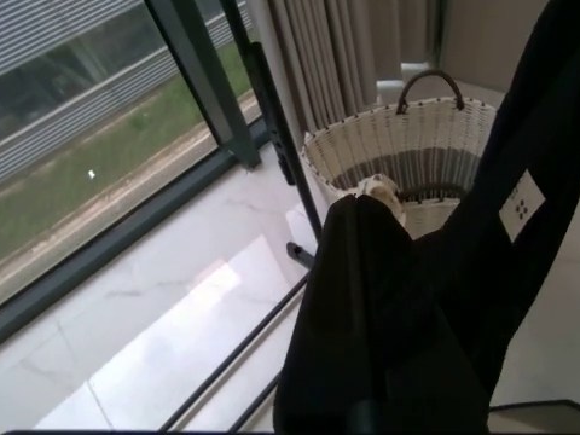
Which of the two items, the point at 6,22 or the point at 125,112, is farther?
the point at 125,112

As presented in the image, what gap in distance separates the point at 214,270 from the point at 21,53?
0.765 metres

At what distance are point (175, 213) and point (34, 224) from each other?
42.7 centimetres

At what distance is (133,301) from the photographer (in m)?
1.274

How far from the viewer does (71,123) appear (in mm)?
1170

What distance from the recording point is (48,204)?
123.3cm

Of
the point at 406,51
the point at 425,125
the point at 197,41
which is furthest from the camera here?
the point at 406,51

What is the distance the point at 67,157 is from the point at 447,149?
108.5 cm

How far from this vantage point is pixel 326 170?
94.1 cm

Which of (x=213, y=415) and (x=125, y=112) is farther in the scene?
(x=125, y=112)

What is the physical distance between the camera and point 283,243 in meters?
1.284

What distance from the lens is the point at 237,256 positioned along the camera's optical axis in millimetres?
1289

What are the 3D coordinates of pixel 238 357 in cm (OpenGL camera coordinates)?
(-13.9, -38.0, -107.3)

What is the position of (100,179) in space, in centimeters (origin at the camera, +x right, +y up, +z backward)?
(-60.3, 12.1, -129.8)

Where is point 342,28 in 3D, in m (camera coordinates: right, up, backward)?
(0.180, 0.648, -1.330)

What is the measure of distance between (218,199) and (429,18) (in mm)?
1151

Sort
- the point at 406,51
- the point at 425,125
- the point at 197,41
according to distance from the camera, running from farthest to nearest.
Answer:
1. the point at 406,51
2. the point at 197,41
3. the point at 425,125

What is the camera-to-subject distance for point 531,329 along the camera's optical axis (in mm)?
934

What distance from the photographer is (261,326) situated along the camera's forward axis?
110.6cm

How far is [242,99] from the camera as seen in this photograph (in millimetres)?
1470

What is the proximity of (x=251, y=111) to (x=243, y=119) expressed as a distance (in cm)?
14.0

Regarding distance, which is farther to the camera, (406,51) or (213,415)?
(406,51)

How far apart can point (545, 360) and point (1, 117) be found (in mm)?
1493
